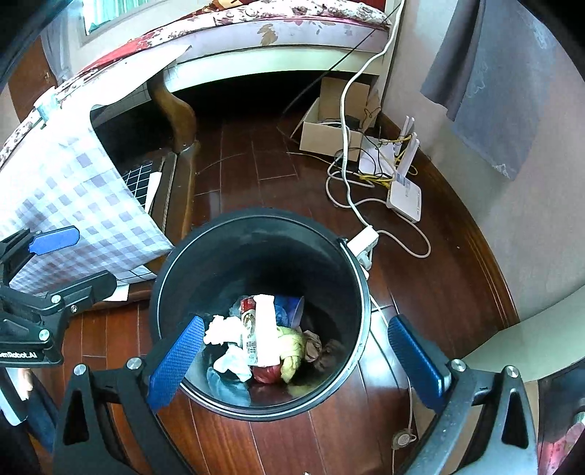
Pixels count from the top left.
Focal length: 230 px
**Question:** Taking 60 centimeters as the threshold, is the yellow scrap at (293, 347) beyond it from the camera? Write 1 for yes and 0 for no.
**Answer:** 0

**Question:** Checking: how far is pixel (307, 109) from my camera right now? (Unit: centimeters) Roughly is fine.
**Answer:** 90 centimeters

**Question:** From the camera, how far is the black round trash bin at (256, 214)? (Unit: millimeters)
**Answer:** 275 millimeters

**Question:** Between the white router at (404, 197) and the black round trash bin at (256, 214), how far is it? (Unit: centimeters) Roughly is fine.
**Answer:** 48 centimeters

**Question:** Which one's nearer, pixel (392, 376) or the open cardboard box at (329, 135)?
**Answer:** Pixel (392, 376)

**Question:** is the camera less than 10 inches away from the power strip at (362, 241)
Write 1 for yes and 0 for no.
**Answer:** 0

